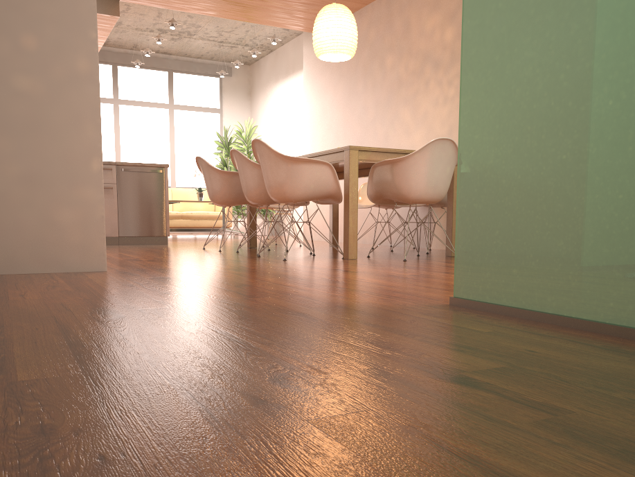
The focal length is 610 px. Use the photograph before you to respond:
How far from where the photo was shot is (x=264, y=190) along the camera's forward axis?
5049mm

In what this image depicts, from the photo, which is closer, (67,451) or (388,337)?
(67,451)

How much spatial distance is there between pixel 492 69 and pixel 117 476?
1.65 meters

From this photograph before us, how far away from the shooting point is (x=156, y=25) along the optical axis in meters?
10.3

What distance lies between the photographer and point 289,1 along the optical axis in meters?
7.35

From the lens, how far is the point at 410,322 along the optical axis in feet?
5.57

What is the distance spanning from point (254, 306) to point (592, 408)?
1.27 m

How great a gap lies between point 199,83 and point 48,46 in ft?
30.9

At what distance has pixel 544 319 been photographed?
169 centimetres

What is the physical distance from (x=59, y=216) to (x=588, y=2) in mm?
2667

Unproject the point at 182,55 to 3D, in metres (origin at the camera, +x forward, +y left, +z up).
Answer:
(12.14, 2.58, 3.47)

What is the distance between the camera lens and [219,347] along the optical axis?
4.44 feet

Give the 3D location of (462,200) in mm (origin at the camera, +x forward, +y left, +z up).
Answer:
(2017, -477, 122)

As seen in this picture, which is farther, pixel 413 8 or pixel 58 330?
pixel 413 8

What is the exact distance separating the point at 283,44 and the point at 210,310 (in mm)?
10104

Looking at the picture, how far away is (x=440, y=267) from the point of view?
3704mm

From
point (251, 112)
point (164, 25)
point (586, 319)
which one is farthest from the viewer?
point (251, 112)

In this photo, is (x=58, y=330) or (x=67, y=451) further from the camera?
(x=58, y=330)

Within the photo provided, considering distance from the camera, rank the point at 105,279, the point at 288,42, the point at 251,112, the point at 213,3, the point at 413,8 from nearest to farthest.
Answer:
the point at 105,279, the point at 413,8, the point at 213,3, the point at 288,42, the point at 251,112

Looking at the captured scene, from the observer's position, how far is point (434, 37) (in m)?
6.33

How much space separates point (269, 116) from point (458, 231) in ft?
33.9

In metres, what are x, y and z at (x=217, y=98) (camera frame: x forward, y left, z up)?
(12.53, 1.99, 2.77)

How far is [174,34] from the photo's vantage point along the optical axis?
10.8 m
